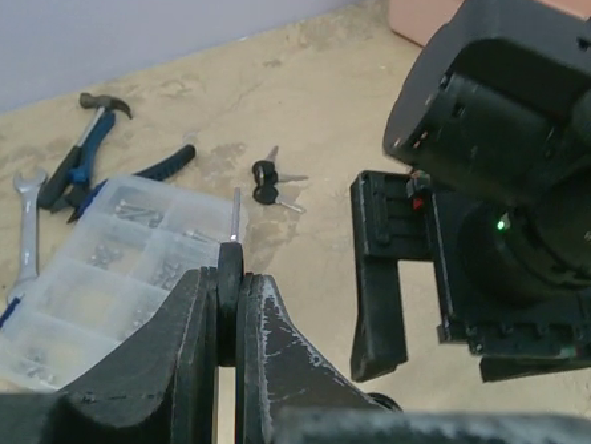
Query: Using depth, how far is the spot at [480, 310] from the spot at [586, 343] in centimetres?
Result: Roughly 6.6 centimeters.
Query: Less than 50 centimeters from the camera: is that where the spot at [480, 310] is? (Y/N)
Result: Y.
Query: distance camera the spot at [461, 395]
I need it in centimetres.
Result: Roughly 44.3 centimeters.
Query: What's the camera's distance to the spot at [586, 343] in centimetres?
Result: Roughly 30.0 centimeters.
Query: So how far away from us is the spot at [582, 197] in this picture in centimetres?
Result: Roughly 20.7 centimeters.
Query: The spot at [178, 255] is how far from the camera in centimetres?
Result: Roughly 46.3 centimeters.
Query: Is the spot at [432, 360] out past 100 centimeters from the camera? (Y/N)
Result: N.
Query: Report the depth value at the spot at [456, 4]. I need it in centimetres.
Result: Roughly 64.4 centimeters.
